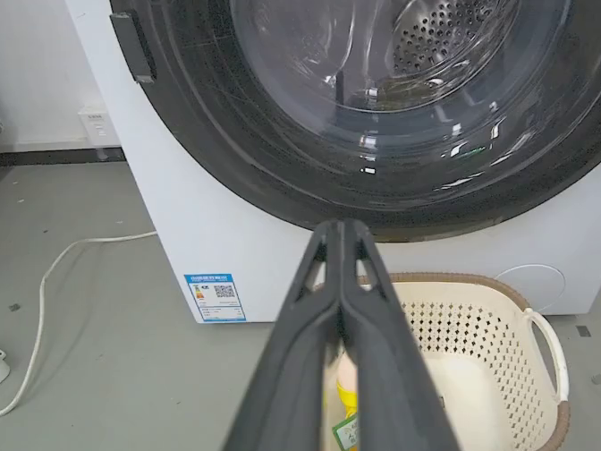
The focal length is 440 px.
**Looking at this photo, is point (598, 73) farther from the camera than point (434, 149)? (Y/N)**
N.

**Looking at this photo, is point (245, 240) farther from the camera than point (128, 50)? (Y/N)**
Y.

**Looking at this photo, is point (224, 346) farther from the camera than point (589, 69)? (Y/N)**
Y.

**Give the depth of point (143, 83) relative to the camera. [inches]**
16.8 inches.

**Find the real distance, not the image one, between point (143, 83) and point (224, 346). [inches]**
16.6 inches.

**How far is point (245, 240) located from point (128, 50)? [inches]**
10.2 inches.

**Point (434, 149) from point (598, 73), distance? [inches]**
6.5 inches.

